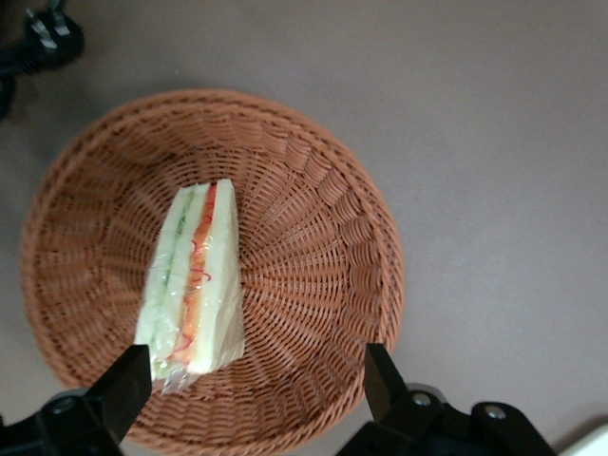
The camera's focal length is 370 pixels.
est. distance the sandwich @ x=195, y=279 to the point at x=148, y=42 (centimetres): 20.9
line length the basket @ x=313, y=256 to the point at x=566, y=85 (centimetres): 25.7
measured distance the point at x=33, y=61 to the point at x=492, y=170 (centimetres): 37.9
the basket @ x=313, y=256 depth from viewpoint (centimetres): 31.8
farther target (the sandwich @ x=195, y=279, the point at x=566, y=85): point at x=566, y=85
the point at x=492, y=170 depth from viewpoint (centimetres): 31.7
